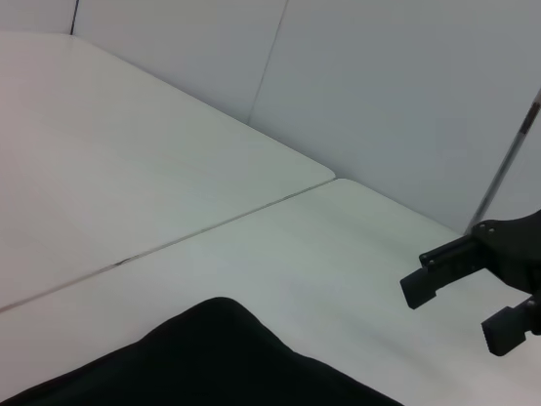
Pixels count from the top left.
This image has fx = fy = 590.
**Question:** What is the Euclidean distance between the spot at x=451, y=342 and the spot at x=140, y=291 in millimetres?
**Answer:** It's about 286 mm.

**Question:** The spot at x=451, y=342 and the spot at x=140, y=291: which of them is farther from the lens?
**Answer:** The spot at x=451, y=342 is deeper.

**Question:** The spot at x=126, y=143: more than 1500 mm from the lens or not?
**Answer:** No

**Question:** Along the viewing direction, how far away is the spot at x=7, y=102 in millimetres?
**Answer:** Somewhere near 689 mm.

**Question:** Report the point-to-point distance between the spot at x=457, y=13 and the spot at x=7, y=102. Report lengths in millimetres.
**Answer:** Around 556 mm.

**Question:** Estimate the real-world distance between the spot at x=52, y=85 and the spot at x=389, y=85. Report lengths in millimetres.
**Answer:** Looks like 449 mm.

